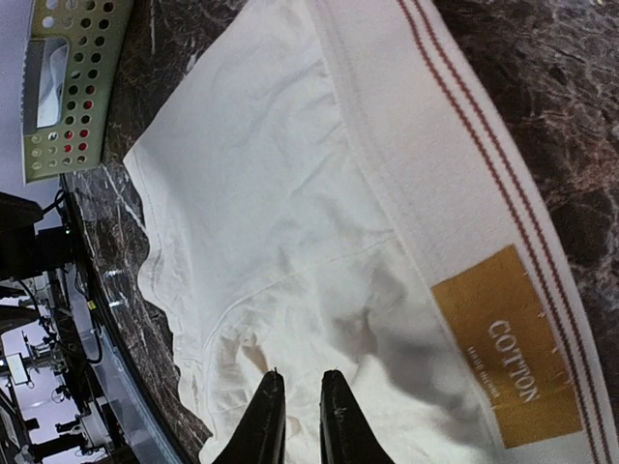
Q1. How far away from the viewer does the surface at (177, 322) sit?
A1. 8.1 inches

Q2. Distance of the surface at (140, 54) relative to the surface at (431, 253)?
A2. 9.0 inches

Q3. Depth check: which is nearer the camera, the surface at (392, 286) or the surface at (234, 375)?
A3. the surface at (392, 286)

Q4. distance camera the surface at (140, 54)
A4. 7.7 inches

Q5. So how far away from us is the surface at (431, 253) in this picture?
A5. 3.3 inches

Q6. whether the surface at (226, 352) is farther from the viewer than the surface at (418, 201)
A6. yes

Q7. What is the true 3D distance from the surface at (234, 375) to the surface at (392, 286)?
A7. 4.4 inches

